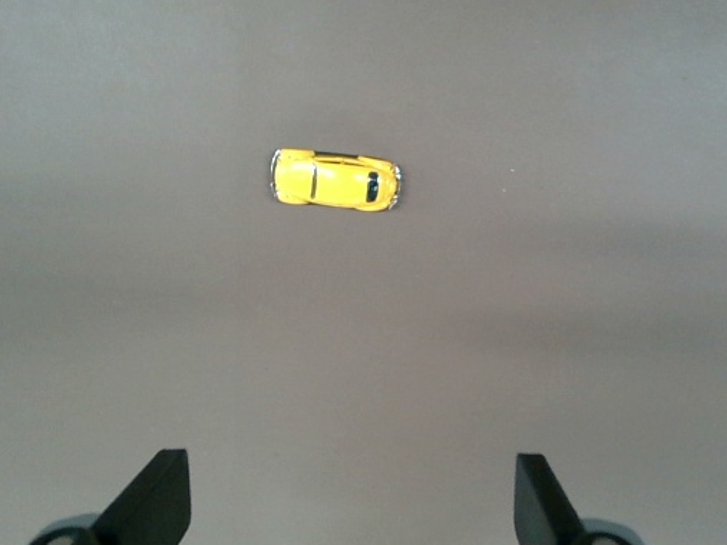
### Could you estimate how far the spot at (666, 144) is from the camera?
47.3 cm

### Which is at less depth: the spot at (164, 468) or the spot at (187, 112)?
the spot at (164, 468)

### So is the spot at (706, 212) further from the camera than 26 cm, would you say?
yes

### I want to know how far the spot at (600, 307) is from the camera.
51.9 cm

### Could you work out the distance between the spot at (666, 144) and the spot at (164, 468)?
48.7 cm

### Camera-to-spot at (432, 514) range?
59.4 cm

